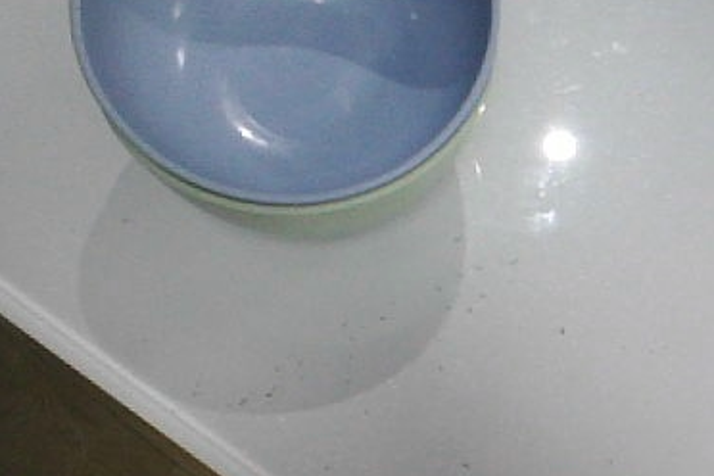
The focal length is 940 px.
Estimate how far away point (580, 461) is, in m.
0.33
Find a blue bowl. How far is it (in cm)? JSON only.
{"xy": [285, 39], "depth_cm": 35.7}
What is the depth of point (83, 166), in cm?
36.3
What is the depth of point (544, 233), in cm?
36.2
